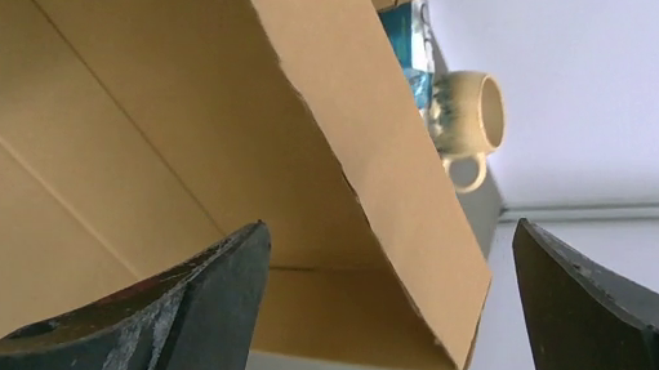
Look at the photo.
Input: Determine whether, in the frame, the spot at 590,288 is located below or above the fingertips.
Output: below
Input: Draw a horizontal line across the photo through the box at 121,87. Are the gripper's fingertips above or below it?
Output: below
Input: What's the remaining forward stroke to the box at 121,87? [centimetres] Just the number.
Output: 12.5
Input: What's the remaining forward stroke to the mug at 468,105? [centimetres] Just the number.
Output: 31.1
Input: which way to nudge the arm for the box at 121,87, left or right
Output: left
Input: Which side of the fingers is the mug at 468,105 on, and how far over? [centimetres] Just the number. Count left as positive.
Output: -7.4
